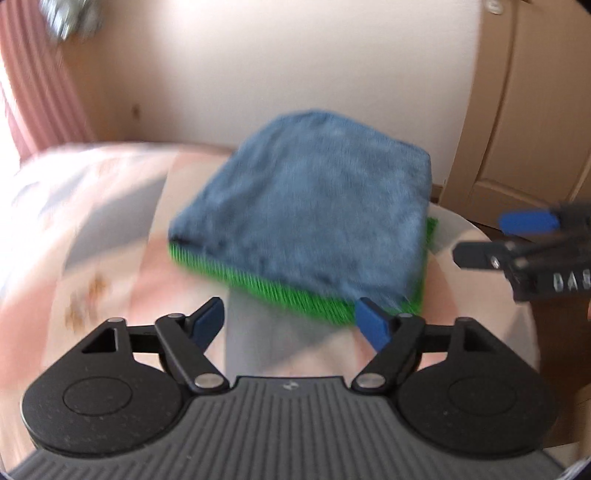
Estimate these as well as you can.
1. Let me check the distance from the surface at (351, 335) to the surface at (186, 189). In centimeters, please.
About 31.1 cm.
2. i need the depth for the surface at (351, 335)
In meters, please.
About 0.226 m.
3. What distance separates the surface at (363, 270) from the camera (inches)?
About 9.0 in.
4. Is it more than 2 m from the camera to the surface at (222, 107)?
No.
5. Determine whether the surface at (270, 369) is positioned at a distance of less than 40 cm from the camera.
Yes.
